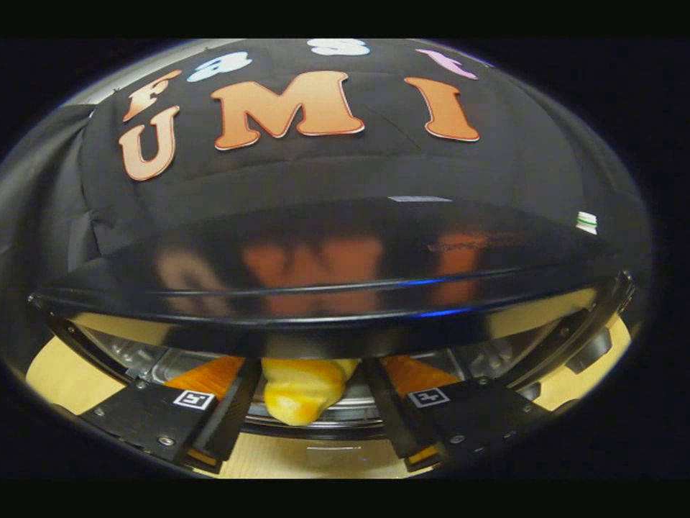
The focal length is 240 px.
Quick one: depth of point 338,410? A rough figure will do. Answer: about 118 millimeters
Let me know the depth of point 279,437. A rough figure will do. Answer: about 105 millimeters
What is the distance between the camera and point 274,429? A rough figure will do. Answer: about 110 millimeters
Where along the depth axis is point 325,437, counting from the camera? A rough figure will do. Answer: about 108 millimeters
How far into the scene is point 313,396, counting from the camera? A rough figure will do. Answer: about 103 millimeters
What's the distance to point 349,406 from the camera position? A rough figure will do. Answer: about 119 millimeters
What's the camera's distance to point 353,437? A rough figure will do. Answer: about 108 millimeters
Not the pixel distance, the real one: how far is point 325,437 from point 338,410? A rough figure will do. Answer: about 25 millimeters
